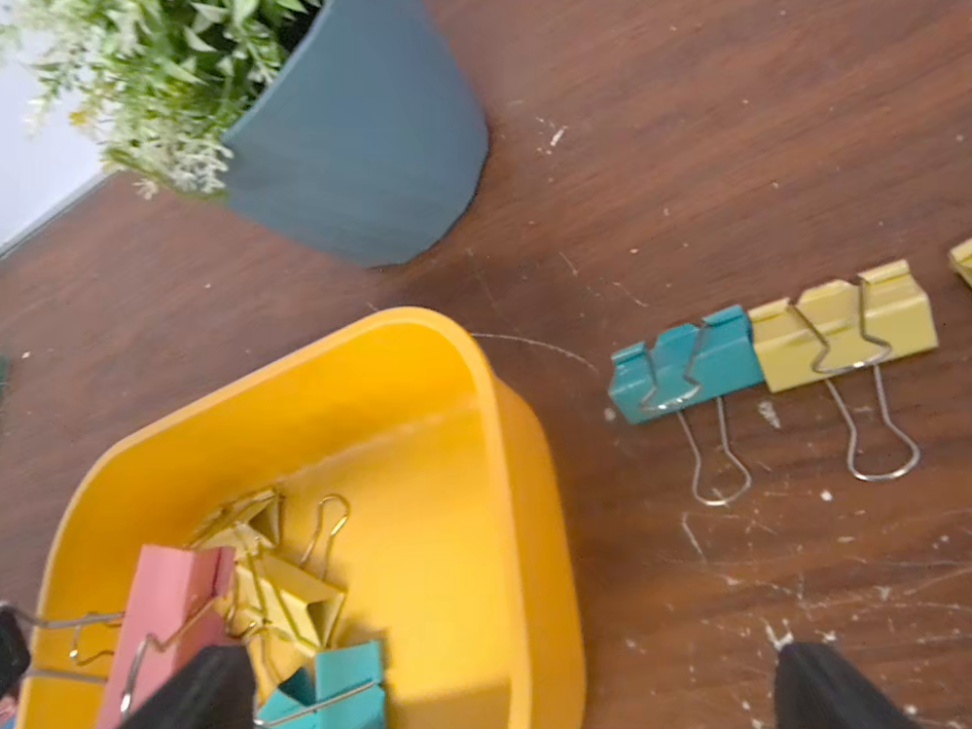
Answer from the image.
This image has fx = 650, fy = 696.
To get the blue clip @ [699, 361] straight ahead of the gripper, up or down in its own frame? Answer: down
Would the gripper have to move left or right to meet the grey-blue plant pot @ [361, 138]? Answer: left
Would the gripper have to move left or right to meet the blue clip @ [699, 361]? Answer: right
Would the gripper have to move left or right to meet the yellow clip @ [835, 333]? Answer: right
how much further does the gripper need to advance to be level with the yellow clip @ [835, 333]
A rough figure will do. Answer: 0.12 m
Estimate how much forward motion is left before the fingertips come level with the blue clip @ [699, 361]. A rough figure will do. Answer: 0.13 m
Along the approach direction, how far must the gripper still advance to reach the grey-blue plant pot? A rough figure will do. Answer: 0.20 m
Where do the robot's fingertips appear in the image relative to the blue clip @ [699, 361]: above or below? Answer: below
